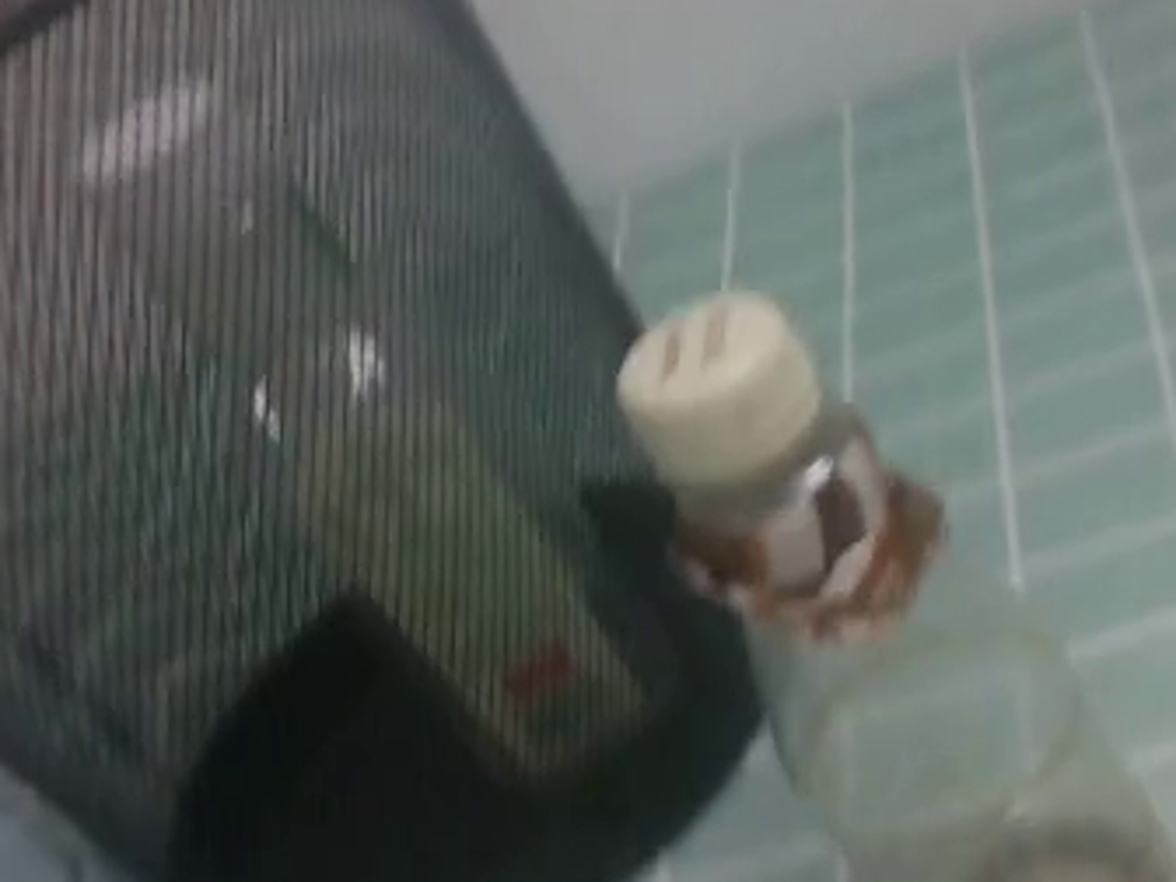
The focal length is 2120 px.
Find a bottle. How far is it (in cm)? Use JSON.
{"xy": [939, 740], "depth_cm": 39.8}
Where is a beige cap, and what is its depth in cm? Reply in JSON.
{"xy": [722, 383], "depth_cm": 36.2}
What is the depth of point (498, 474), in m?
0.510
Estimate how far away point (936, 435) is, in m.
0.633
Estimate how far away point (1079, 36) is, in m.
0.802
